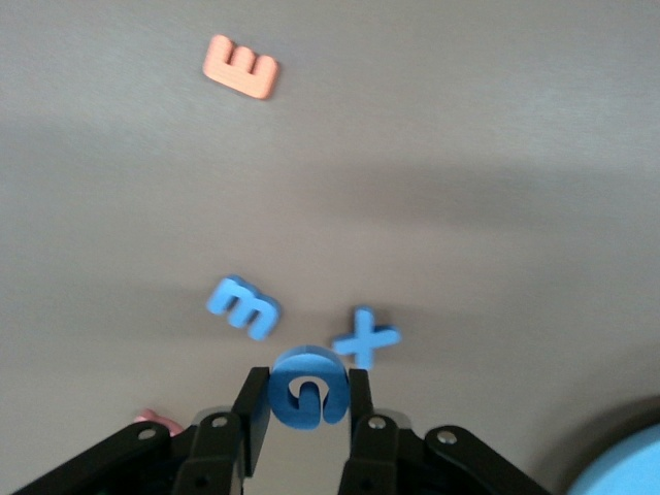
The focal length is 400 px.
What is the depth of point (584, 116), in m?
0.204
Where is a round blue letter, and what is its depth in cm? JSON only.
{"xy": [305, 397], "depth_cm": 15.0}
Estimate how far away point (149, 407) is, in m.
0.253
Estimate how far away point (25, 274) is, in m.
0.229
